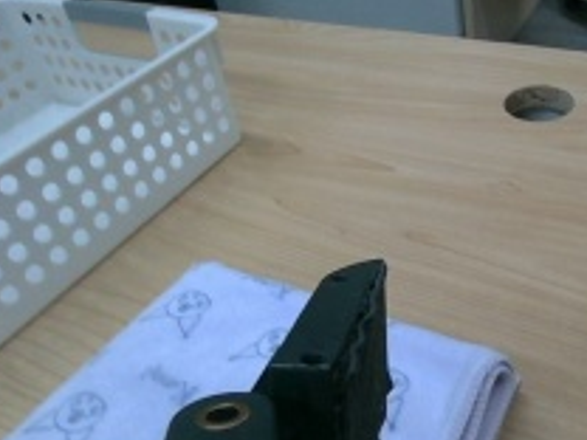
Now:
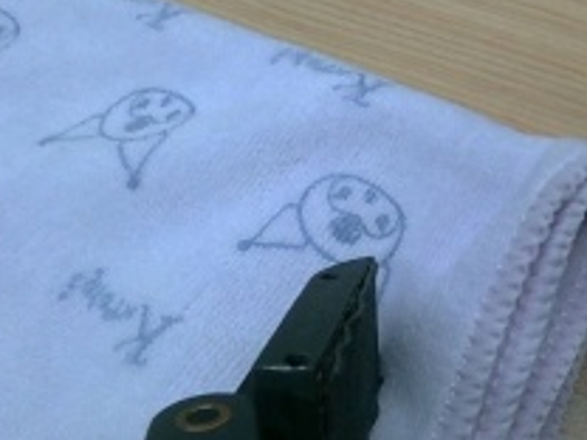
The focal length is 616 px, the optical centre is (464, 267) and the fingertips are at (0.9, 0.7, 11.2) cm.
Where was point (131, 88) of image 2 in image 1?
[269, 329]
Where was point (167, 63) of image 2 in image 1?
[287, 316]
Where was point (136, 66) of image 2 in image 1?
[271, 318]
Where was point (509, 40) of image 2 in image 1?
[456, 288]
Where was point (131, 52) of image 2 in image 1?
[268, 311]
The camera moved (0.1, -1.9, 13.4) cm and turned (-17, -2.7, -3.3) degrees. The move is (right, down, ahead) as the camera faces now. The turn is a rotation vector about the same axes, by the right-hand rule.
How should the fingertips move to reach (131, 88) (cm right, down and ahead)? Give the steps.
Same point in image 1: (269, 329)
Lens distortion: small
Without the rotation = (269, 329) rotated by (17, 2.7, 3.3) degrees = (300, 134)
Disparity in x = 300 - 131 = 169 px
Pixels from centre = 300 - 464 = -164 px
Depth = (focal length × move right - pixels from centre × move ahead) / disparity = (616 × 0.1 - (-164) × 13.4) / 169 = (61.6 - (-2197.6)) / 169 = 2259.2 / 169 = 13.4 cm
Right of the camera = (x - centre x) × depth / focal length = (131 - 464) × 13.4 / 616 = -7.2 cm
Down from the camera = (y - centre y) × depth / focal length = (88 - 267) × 13.4 / 616 = -3.9 cm
From the fingertips = (right, down, depth) - fingertips = (-7.2, -3.9, 13.4) - (0.9, 0.7, 11.2) = (-8.1, -4.6, 2.2) cm
Between the fingers? no
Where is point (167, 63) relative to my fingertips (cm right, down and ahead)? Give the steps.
Same point in image 1: (287, 316)
Lens distortion: small
Without the rotation = (287, 316) rotated by (17, 2.7, 3.3) degrees = (317, 122)
Disparity in x = 317 - 167 = 150 px
Pixels from centre = 317 - 464 = -147 px
Depth = (focal length × move right - pixels from centre × move ahead) / disparity = (616 × 0.1 - (-147) × 13.4) / 150 = (61.6 - (-1969.8)) / 150 = 2031.4 / 150 = 13.5 cm
Right of the camera = (x - centre x) × depth / focal length = (167 - 464) × 13.5 / 616 = -6.5 cm
Down from the camera = (y - centre y) × depth / focal length = (63 - 267) × 13.5 / 616 = -4.5 cm
From the fingertips = (right, down, depth) - fingertips = (-6.5, -4.5, 13.5) - (0.9, 0.7, 11.2) = (-7.4, -5.2, 2.3) cm
Between the fingers? no
